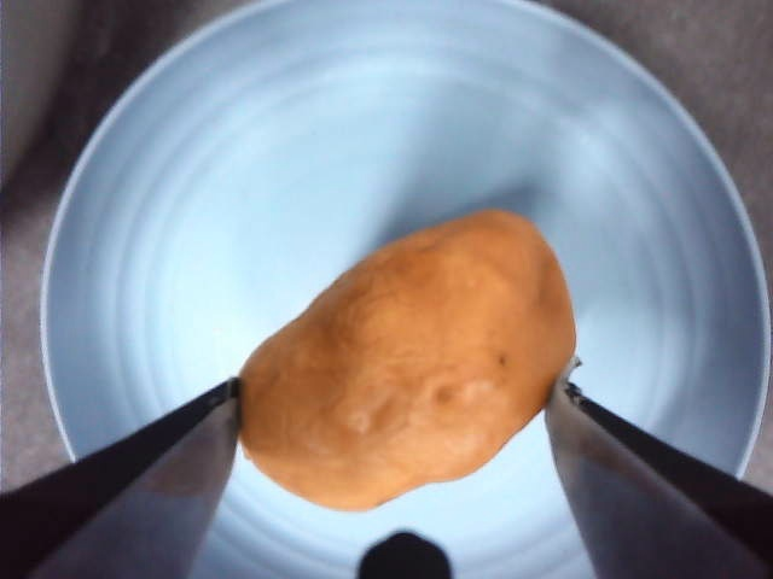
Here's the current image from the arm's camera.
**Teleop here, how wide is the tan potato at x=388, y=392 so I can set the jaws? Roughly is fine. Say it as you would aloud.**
five centimetres

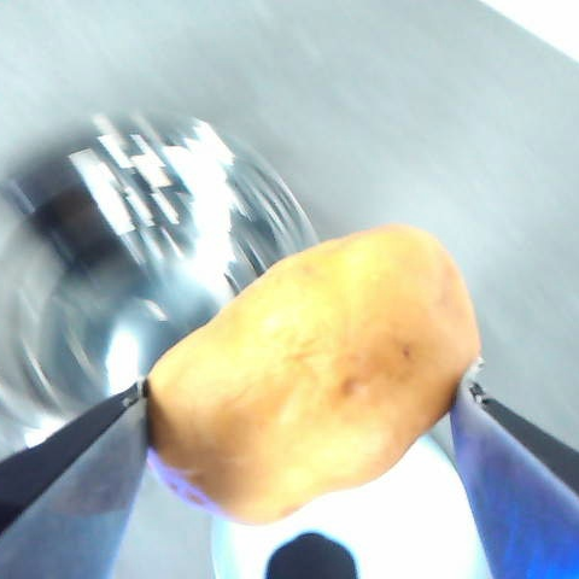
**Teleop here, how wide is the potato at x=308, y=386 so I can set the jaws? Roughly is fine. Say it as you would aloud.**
five centimetres

